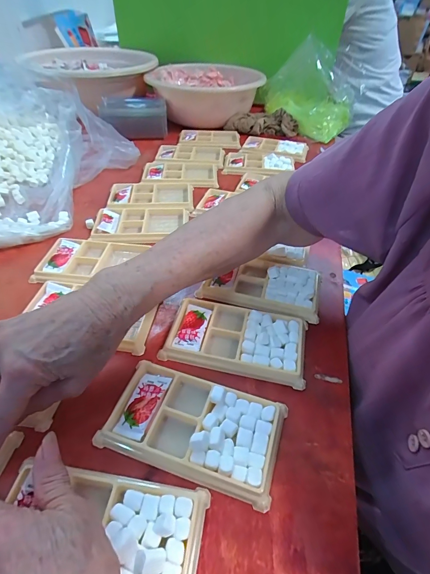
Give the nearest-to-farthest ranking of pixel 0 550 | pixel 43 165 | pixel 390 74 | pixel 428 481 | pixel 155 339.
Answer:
pixel 0 550
pixel 428 481
pixel 155 339
pixel 43 165
pixel 390 74

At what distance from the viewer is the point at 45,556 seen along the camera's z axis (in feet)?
0.534

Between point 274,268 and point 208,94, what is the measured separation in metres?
0.503

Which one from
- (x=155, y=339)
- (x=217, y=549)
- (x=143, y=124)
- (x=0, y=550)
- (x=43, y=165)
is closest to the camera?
(x=0, y=550)

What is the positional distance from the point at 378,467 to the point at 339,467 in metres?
0.065

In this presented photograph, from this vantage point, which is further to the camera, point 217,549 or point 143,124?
point 143,124

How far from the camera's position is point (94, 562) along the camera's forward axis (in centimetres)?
16.6

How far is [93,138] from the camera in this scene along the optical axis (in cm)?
63.9

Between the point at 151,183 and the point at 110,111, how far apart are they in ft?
0.754

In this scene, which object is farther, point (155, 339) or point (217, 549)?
point (155, 339)

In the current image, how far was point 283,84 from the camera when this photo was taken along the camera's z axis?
79.6cm

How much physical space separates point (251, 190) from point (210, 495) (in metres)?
0.272

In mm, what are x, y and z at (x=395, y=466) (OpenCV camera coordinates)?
(148, 146, 263)

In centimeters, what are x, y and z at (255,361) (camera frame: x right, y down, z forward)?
(3.8, 6.9, 29.9)

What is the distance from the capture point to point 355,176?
10.47 inches

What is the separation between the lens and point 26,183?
0.523 meters

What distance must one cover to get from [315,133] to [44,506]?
31.48 inches

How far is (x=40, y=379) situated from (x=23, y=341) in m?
0.028

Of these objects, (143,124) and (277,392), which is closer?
(277,392)

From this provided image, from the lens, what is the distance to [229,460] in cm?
23.3

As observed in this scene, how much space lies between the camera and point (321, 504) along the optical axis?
0.225 m

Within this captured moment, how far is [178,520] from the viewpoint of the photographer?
20.8 centimetres

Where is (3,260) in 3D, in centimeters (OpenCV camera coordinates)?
(-27.0, -3.4, 41.0)
